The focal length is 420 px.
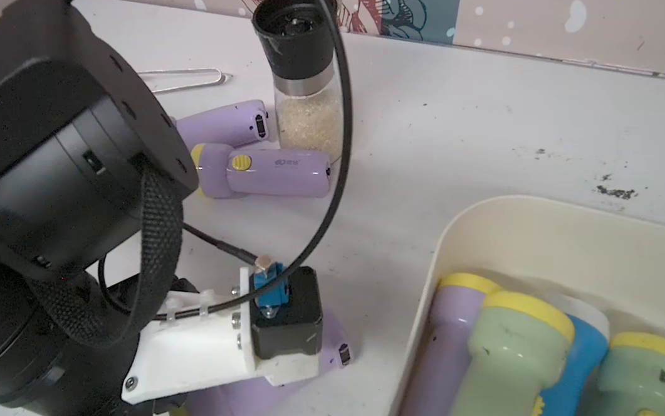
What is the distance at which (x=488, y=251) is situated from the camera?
0.299 m

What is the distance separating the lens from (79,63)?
0.365ft

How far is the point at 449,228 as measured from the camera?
257mm

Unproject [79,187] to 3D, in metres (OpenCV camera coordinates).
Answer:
(-0.078, -0.006, 0.122)

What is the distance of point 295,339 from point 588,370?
6.80 inches

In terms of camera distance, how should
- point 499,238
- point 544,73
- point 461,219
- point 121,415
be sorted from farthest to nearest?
1. point 544,73
2. point 499,238
3. point 461,219
4. point 121,415

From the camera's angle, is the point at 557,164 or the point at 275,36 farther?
the point at 557,164

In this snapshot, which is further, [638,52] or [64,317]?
[638,52]

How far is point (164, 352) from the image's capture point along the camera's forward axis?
17.7 cm

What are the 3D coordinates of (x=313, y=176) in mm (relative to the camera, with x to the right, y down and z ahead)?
(-17, -23, 351)

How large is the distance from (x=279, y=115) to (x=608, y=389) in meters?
0.292

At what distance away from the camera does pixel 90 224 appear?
0.426ft

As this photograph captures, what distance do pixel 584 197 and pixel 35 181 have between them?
0.375 m

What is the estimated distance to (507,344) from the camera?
0.213 m

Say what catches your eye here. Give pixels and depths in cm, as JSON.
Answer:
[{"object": "black-capped grinder jar", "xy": [299, 76], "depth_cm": 32.9}]

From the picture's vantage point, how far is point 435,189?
0.376 metres

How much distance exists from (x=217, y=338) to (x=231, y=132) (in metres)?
0.260

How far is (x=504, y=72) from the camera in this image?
1.499 feet
